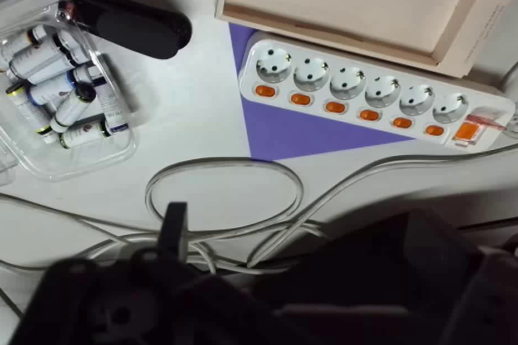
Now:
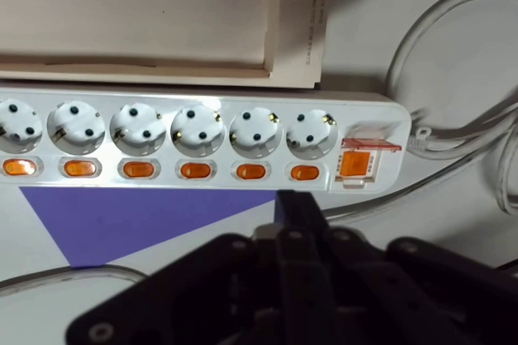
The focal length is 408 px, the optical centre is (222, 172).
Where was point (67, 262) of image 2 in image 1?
[249, 154]
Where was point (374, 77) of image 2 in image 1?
[495, 75]
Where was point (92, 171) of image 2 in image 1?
[307, 102]
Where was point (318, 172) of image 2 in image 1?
[443, 132]
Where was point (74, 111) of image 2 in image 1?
[307, 61]
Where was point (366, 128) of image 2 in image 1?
[485, 111]
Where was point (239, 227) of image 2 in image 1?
[367, 155]
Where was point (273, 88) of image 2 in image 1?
[434, 72]
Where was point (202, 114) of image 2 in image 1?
[384, 80]
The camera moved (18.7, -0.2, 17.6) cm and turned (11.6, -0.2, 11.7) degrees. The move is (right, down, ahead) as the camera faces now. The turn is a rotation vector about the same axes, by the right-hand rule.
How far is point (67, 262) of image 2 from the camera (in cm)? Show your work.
Same point in image 1: (249, 154)
Lens distortion: small
Corrected for the turn = (249, 154) rotated by (-11.6, 0.2, -11.7) degrees = (255, 231)
Parallax in x = 255 - 67 = 188 px
Pixels from centre = 255 - 222 = 33 px
Depth = (focal length * move right - pixels from centre * move ahead) / parallax = (408 * 18.7 - 33 * 17.6) / 188 = (7629.6 - 580.8) / 188 = 7048.8 / 188 = 37.5 cm
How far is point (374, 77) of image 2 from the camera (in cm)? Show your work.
Same point in image 1: (495, 75)
Lens distortion: small
Corrected for the turn = (495, 75) rotated by (-11.6, 0.2, -11.7) degrees = (470, 108)
Parallax in x = 470 - 374 = 96 px
Pixels from centre = 470 - 222 = 248 px
Depth = (focal length * move right - pixels from centre * move ahead) / parallax = (408 * 18.7 - 248 * 17.6) / 96 = (7629.6 - 4364.8) / 96 = 3264.8 / 96 = 34.0 cm
